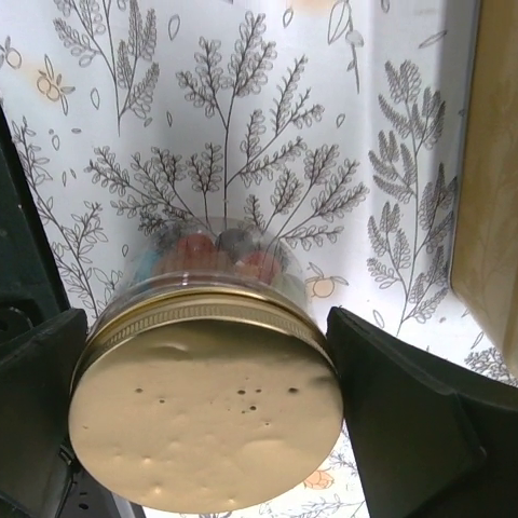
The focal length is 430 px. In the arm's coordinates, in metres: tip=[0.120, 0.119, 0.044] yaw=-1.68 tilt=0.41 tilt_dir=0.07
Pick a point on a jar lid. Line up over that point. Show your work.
Jar lid: at (206, 409)
Spot straight below the gripper: (206, 318)
Offset right in the image ≈ 0.003 m
Offset up in the image ≈ -0.003 m
Image right, in the arm's axes = (cos(yaw), sin(yaw)) = (cos(-1.68), sin(-1.68)) = (-0.109, -0.994)
Image up, in the arm's axes = (-sin(yaw), cos(yaw)) = (0.994, -0.109)
Move = offset right × image right + offset up × image up = 0.003 × (-0.109, -0.994) + (-0.003) × (0.994, -0.109) = (-0.003, -0.003) m
Target = tip + move = (0.120, 0.119) + (-0.003, -0.003) = (0.117, 0.116) m
Length of the move = √((-0.003)² + (-0.003)²) = 0.004 m
Lined up before the move (within 0.02 m)? 0.004 < 0.02, so yes
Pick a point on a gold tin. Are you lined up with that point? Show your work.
Gold tin: at (504, 248)
Spot straight below the gripper: (206, 318)
Offset right in the image ≈ 0.090 m
Offset up in the image ≈ 0.031 m
Image right, in the arm's axes = (cos(yaw), sin(yaw)) = (cos(-1.68), sin(-1.68)) = (-0.109, -0.994)
Image up, in the arm's axes = (-sin(yaw), cos(yaw)) = (0.994, -0.109)
Move = offset right × image right + offset up × image up = 0.090 × (-0.109, -0.994) + 0.031 × (0.994, -0.109) = (0.021, -0.093) m
Target = tip + move = (0.120, 0.119) + (0.021, -0.093) = (0.141, 0.026) m
Length of the move = √(0.021² + (-0.093)²) = 0.095 m
Lined up (within 0.02 m)? 0.095 ≥ 0.02, so no
